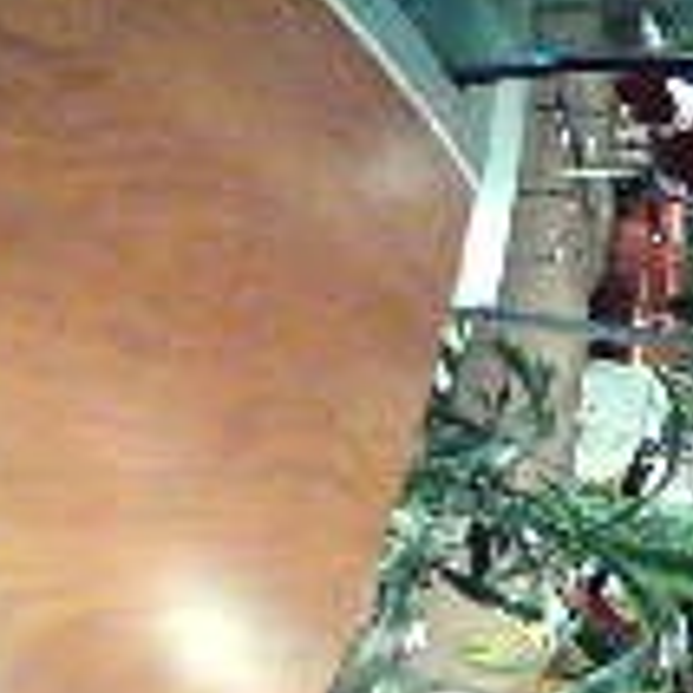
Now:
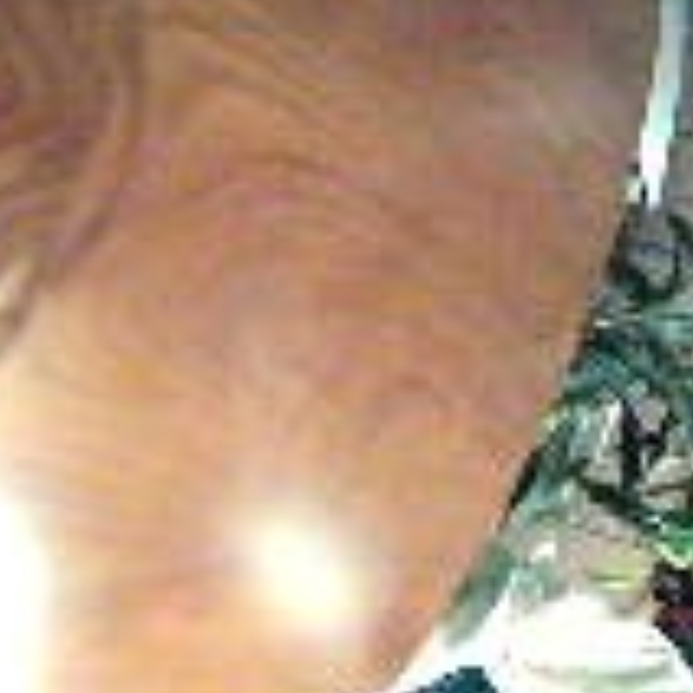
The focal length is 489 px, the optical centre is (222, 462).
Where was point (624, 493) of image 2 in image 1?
[478, 581]
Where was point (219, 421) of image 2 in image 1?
out of view
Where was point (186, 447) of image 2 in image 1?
out of view
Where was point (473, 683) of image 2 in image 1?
out of view
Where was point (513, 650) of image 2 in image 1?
out of view
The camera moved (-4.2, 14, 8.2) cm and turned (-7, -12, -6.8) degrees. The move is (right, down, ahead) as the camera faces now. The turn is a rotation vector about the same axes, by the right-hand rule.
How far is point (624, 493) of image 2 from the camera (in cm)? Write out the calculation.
Same point in image 1: (478, 581)
Lens distortion: too large to triangulate
Depth by eye ~ 67.6 cm
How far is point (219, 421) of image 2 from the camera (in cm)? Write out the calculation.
Same point in image 1: out of view, so can't triangulate
Depth by eye ~ 17.8 cm
